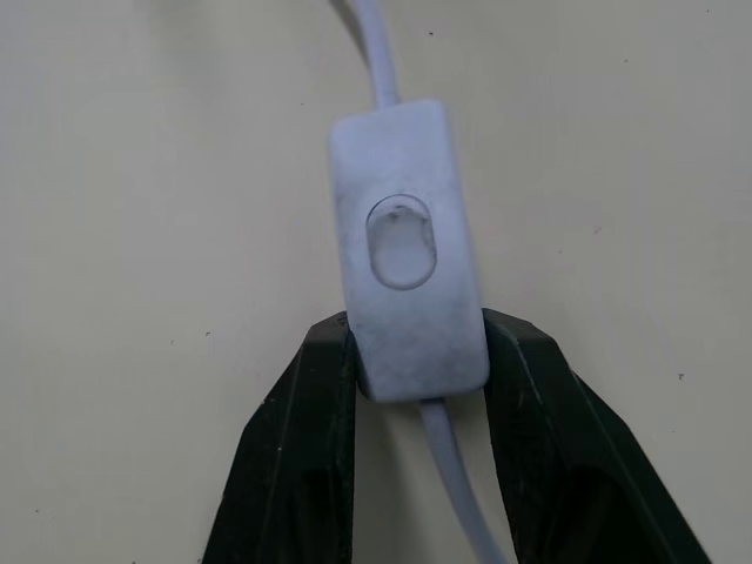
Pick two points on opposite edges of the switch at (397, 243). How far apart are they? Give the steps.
Physical size: about 1.1 cm
Endpoints: (369, 248), (432, 239)
Apparent size = sqrt((432 - 369)^2 + (248 - 239)^2) = 64 px
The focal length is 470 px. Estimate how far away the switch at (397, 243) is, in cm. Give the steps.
Depth = focal length * physical size / apparent size = 470 * 1.1 / 64 = 8.1 cm
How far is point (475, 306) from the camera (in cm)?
8.0
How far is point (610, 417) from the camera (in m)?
0.064
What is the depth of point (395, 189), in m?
0.085
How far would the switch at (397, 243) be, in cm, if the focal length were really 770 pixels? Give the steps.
Depth = focal length * physical size / apparent size = 770 * 1.1 / 64 = 13.2 cm
